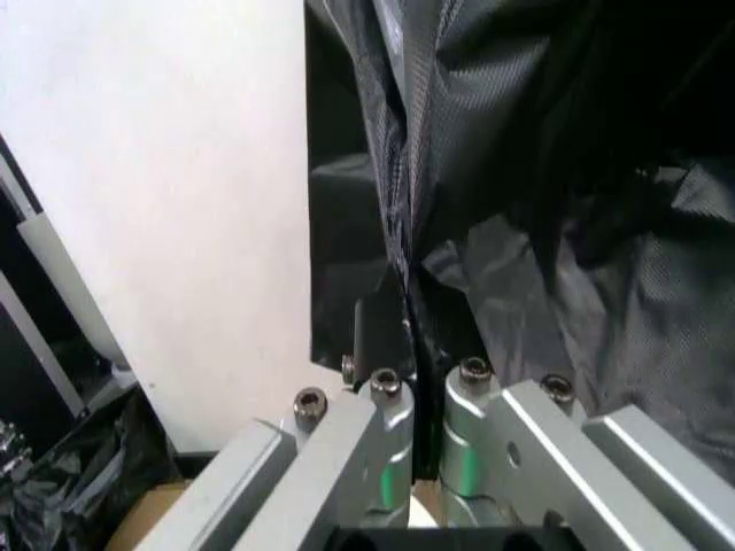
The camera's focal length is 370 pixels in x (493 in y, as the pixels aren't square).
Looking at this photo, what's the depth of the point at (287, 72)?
I'd say 42.5 cm.

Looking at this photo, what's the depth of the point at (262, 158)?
I'd say 47.7 cm.

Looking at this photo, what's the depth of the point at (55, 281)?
I'd say 98.6 cm.

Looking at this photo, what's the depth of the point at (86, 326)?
I'd say 101.5 cm.

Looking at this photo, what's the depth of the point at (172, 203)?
I'd say 54.9 cm.

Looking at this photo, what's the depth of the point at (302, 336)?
I'd say 56.8 cm.

